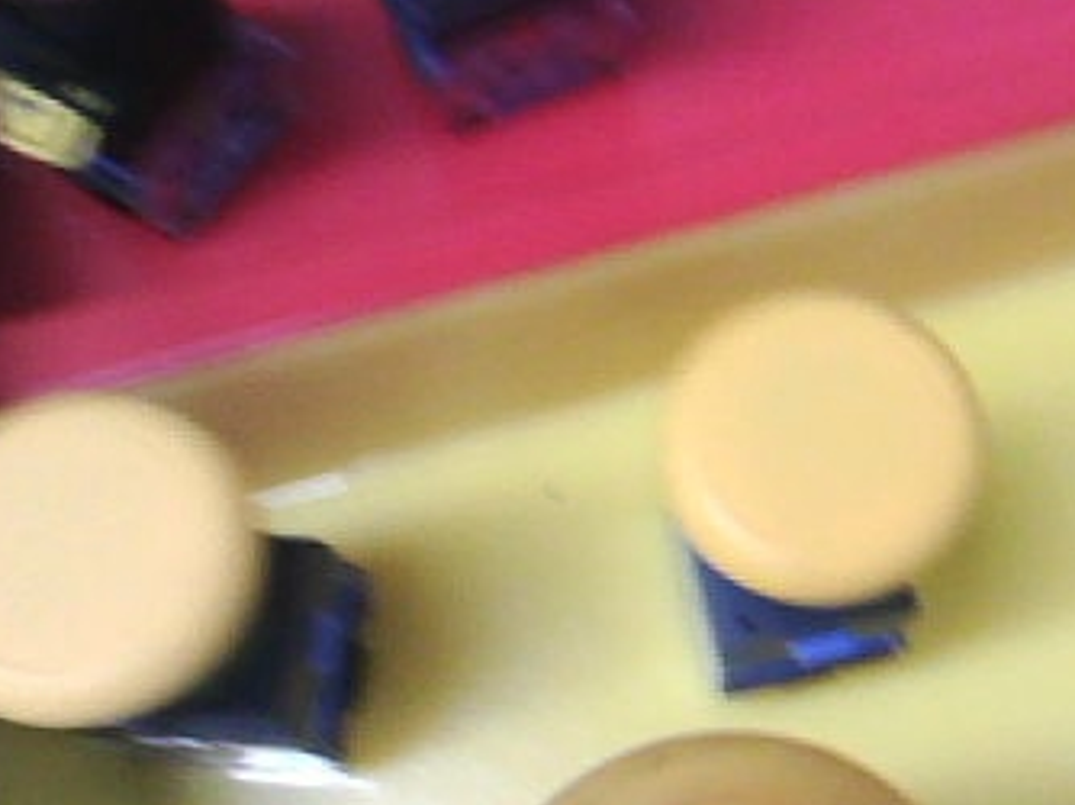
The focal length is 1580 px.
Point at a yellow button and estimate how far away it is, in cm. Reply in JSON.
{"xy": [78, 561], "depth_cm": 17.5}
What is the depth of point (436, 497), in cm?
26.0
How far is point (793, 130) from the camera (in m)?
0.247
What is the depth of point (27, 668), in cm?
17.2
